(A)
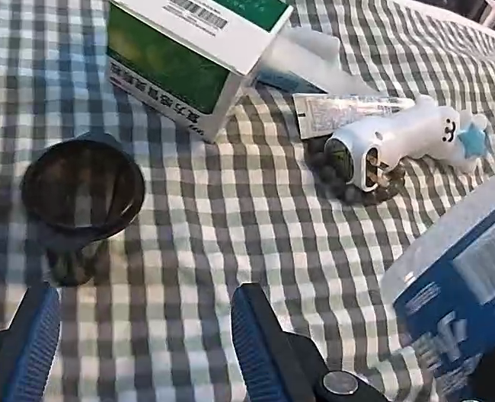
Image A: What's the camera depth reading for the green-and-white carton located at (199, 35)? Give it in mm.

245

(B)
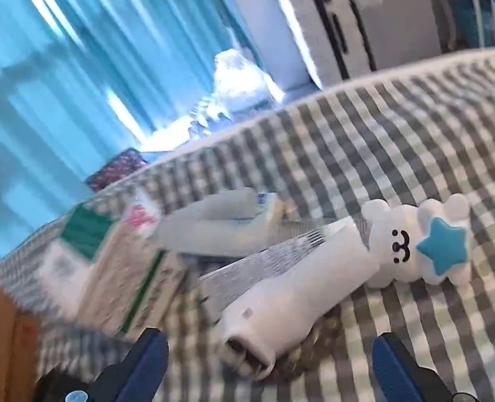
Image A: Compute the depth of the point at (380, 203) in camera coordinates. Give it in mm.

328

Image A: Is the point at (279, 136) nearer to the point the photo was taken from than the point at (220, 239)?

nope

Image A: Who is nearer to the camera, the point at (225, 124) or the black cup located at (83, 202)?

black cup located at (83, 202)

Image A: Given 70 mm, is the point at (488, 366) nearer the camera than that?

nope

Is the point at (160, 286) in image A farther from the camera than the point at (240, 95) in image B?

nope

